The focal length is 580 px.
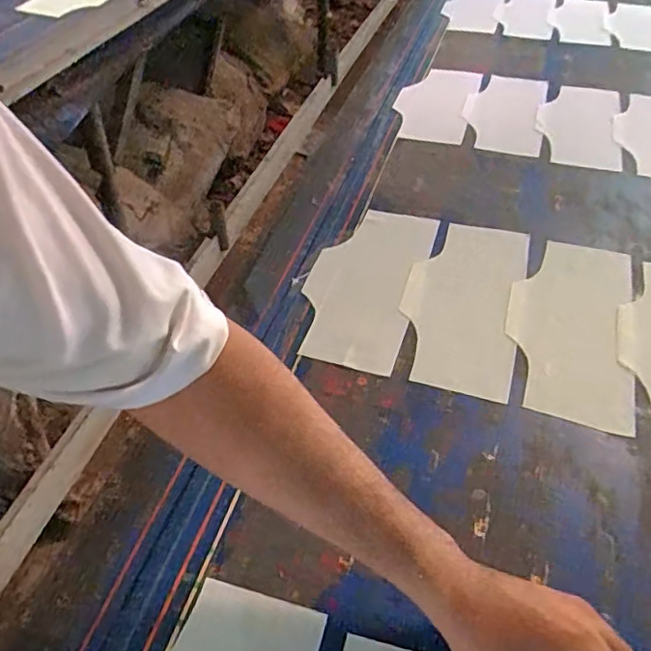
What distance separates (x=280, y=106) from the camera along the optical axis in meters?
2.666

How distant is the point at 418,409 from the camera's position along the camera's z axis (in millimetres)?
575

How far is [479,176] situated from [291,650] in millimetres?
700

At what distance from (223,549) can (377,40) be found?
132.2cm

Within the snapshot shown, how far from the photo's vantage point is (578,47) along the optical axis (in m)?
1.159

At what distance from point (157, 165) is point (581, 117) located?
1381mm

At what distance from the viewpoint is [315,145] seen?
0.989m

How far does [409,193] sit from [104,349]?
25.67 inches

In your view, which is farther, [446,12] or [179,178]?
[179,178]

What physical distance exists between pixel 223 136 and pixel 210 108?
0.116 meters

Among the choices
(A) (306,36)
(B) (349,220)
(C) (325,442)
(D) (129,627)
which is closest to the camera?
(C) (325,442)

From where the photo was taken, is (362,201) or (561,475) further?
(362,201)

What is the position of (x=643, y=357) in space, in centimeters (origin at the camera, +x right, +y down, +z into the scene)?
(33.8, 3.4, 61.4)

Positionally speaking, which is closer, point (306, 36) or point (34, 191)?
point (34, 191)

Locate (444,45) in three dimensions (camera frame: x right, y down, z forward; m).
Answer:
(0.260, -0.609, 1.270)

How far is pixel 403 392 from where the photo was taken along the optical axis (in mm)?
588

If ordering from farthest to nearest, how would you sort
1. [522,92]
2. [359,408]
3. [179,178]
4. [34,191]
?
1. [179,178]
2. [522,92]
3. [359,408]
4. [34,191]

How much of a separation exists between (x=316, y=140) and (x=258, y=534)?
0.705 meters

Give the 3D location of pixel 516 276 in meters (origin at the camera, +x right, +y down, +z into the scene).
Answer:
(0.231, -0.059, 0.700)

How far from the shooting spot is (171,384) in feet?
1.139

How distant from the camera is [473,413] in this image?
56.8cm

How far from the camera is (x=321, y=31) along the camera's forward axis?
2658mm

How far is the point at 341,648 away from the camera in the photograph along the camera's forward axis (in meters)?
0.425
